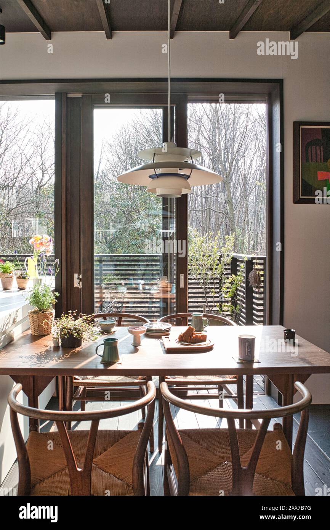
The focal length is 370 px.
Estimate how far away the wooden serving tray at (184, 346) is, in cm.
199.1
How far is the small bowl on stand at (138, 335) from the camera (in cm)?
211.3
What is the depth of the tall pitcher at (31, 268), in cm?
293.2
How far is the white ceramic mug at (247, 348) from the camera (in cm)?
182.0
